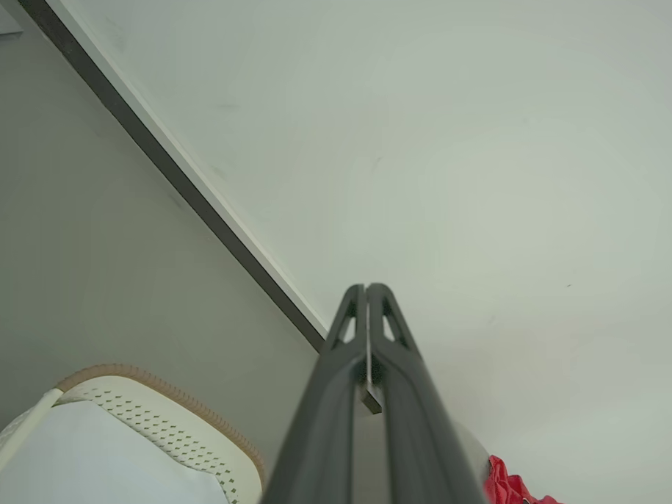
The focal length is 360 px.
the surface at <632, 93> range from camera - 0.47 m
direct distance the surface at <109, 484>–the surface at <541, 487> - 1.29 m
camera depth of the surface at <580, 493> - 1.13 m
